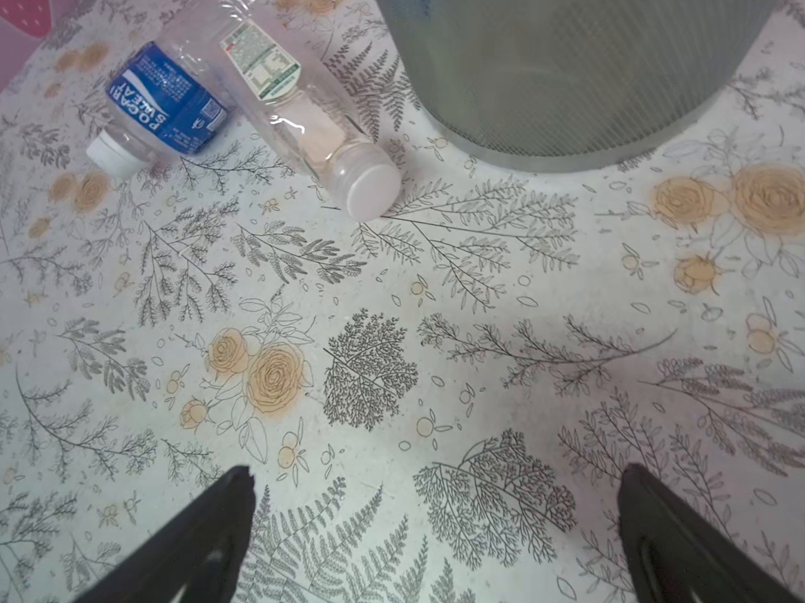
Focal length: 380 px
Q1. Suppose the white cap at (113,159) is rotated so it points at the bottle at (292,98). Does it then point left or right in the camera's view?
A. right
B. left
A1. A. right

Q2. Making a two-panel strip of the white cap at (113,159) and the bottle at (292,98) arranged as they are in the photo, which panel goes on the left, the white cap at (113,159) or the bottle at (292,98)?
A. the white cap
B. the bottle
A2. A. the white cap

